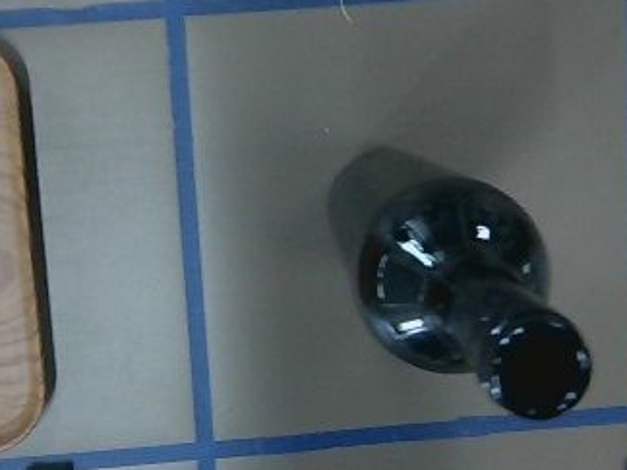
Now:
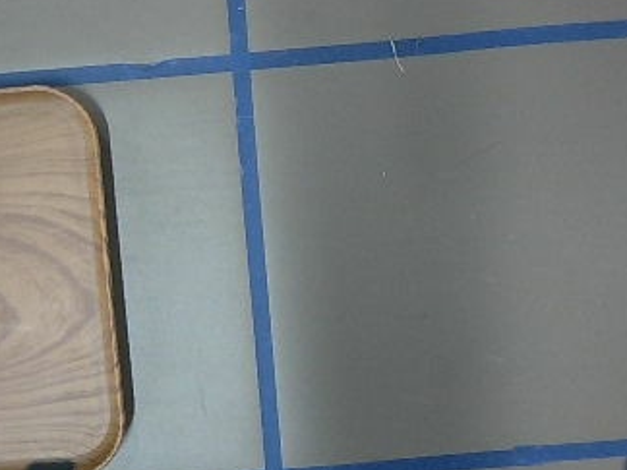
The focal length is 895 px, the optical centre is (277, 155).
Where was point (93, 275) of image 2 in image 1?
[12, 236]
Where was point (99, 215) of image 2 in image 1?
[18, 172]
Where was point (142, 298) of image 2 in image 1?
[65, 261]
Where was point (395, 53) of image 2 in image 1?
[341, 1]
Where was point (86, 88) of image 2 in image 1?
[4, 33]
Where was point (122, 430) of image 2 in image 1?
[43, 400]
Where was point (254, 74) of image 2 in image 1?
[189, 20]
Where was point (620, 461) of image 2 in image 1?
[567, 433]
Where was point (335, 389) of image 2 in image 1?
[272, 358]
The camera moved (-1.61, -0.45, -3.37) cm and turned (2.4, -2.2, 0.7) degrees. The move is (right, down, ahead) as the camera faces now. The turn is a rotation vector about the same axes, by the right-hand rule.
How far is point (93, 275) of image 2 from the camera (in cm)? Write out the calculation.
In image 1: (12, 236)
Lens distortion: small
Corrected for the turn = (12, 236) rotated by (-2.4, 2.2, -0.7) degrees = (49, 276)
Disparity in x = 49 - 93 = -44 px
Pixels from centre = 49 - 277 = -228 px
Depth = (focal length · move right - pixels from centre · move ahead) / disparity = (895 · (-1.61) - (-228) · (-3.37)) / (-44) = (-1440.95 - 768.36) / (-44) = -2209.31 / (-44) = 50.2 cm
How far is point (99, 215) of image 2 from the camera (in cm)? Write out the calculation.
In image 1: (18, 172)
Lens distortion: small
Corrected for the turn = (18, 172) rotated by (-2.4, 2.2, -0.7) degrees = (55, 212)
Disparity in x = 55 - 99 = -44 px
Pixels from centre = 55 - 277 = -222 px
Depth = (focal length · move right - pixels from centre · move ahead) / disparity = (895 · (-1.61) - (-222) · (-3.37)) / (-44) = (-1440.95 - 748.14) / (-44) = -2189.09 / (-44) = 49.8 cm
